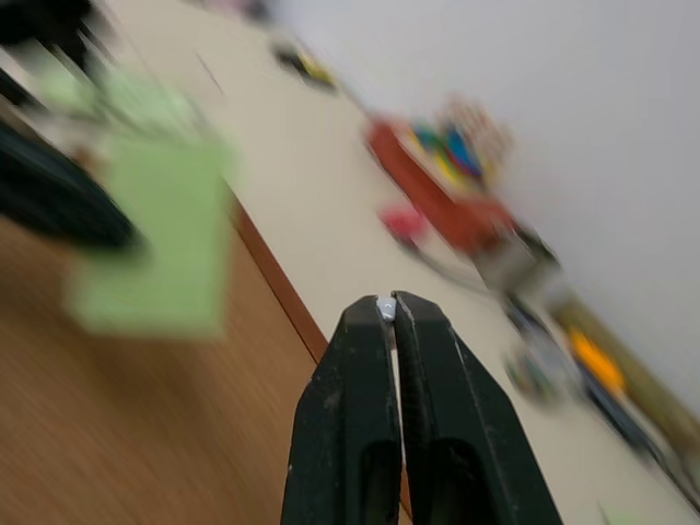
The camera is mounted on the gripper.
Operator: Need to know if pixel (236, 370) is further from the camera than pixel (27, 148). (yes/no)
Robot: yes
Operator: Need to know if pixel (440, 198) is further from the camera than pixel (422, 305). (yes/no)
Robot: yes
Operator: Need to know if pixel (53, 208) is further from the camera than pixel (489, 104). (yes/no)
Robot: no
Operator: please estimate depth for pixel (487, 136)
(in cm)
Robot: 66.3
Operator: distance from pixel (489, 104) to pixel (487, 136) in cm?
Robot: 6.1
